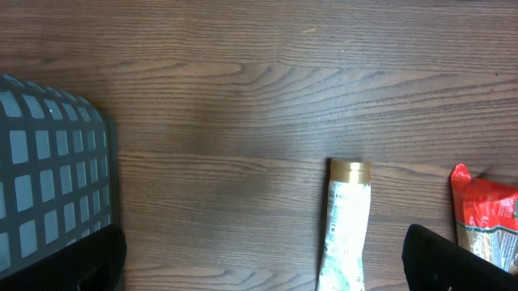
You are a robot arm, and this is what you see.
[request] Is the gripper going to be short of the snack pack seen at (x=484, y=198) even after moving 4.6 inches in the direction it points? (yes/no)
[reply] yes
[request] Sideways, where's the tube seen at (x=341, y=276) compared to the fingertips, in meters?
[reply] My estimate is 0.101 meters to the right.
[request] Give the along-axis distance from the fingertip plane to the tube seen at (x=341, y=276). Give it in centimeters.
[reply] The tube seen at (x=341, y=276): 14.9 centimeters.
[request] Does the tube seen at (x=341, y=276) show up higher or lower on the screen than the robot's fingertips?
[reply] In the picture, the tube seen at (x=341, y=276) appears lower than the robot's fingertips.
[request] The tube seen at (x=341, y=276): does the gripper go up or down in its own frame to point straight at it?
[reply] For pointing at the tube seen at (x=341, y=276), the required vertical shift in the gripper's frame is down.
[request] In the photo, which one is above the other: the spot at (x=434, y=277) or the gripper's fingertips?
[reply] The gripper's fingertips appear above the spot at (x=434, y=277) in the photo.
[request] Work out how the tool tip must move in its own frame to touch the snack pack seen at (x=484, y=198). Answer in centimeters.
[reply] Go 28.2 centimeters to the right, 13.1 centimeters down and 19.5 centimeters forward.
